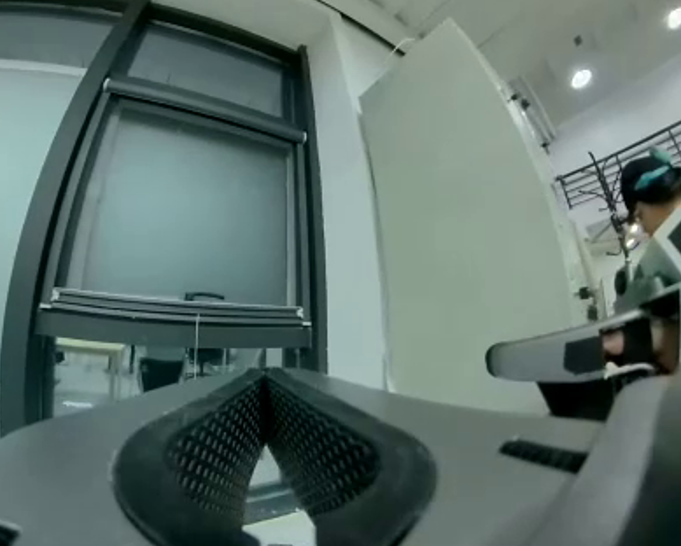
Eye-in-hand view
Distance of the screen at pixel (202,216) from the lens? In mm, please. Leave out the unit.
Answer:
816
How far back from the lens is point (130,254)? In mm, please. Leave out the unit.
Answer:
642
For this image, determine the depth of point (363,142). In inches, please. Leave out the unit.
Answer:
34.3
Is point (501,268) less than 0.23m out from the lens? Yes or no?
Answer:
no
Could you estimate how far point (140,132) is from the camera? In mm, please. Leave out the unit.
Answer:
700
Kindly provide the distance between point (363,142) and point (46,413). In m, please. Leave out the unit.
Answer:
1.325
